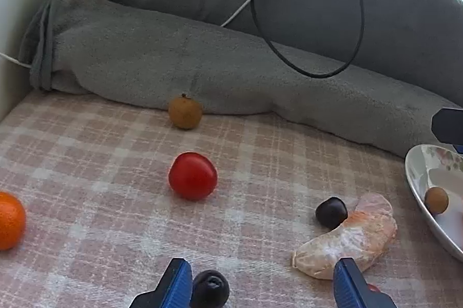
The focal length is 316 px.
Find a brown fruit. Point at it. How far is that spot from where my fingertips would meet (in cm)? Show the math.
Where the fingertips would meet: pixel (262, 265), depth ≈ 13.1 cm
Brown fruit: pixel (185, 111), depth ≈ 25.6 cm
Ahead = object depth − fingertip depth = 25.6 − 13.1 = 12.5 cm
Right of the fingertips ≈ -6.5 cm
Down from the fingertips ≈ -9.5 cm
Distance = √(ahead² + right² + down²) = √(12.5² + (-6.5)² + (-9.5)²) = 17.0 cm
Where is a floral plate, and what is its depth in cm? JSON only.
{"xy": [420, 175], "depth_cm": 28.9}
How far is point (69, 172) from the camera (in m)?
0.20
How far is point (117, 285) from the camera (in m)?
0.15
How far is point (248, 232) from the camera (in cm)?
21.0
